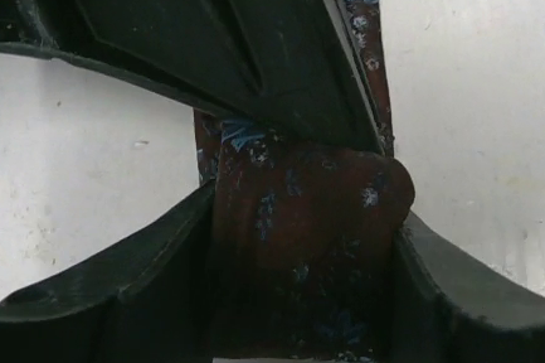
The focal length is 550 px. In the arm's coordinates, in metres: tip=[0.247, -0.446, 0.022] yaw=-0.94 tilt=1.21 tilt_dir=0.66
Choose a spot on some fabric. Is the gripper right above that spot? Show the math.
Fabric: pixel (311, 203)
Going straight down, the gripper lands at: (299, 196)
Error right in the image ≈ 0.006 m
Error up in the image ≈ -0.008 m
Image right, in the arm's axes = (cos(yaw), sin(yaw)) = (cos(-0.94), sin(-0.94)) = (0.590, -0.808)
Image up, in the arm's axes = (-sin(yaw), cos(yaw)) = (0.808, 0.590)
Move = error right · image right + error up · image up = 0.006 · (0.590, -0.808) + (-0.008) · (0.808, 0.590) = (-0.003, -0.010) m
New position = tip + move = (0.247, -0.446) + (-0.003, -0.010) = (0.244, -0.456) m
Length of the move = √((-0.003)² + (-0.010)²) = 0.010 m
Lined up (within 0.02 m)? 0.010 < 0.02, so yes
